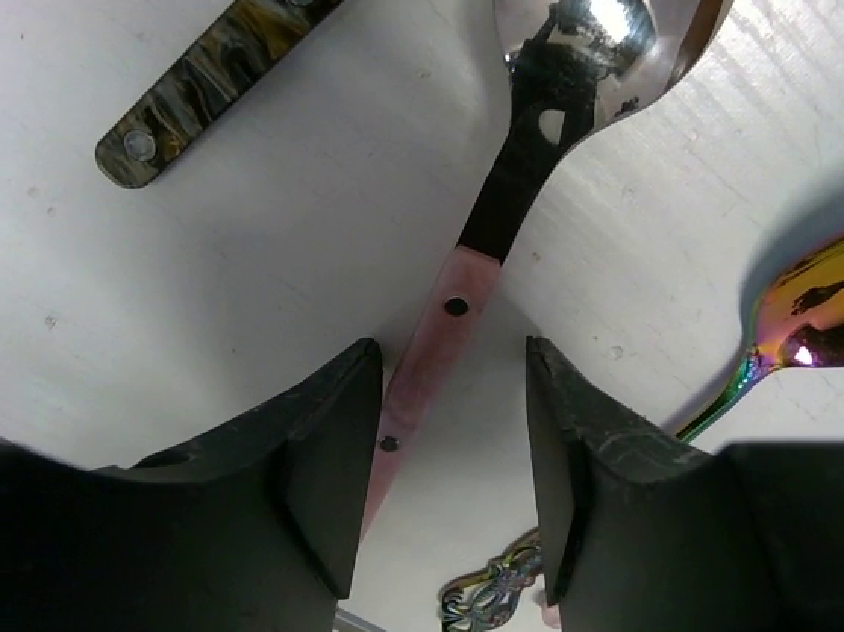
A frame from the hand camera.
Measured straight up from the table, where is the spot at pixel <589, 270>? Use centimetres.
0.0 cm
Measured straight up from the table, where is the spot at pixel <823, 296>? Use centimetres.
1.6 cm
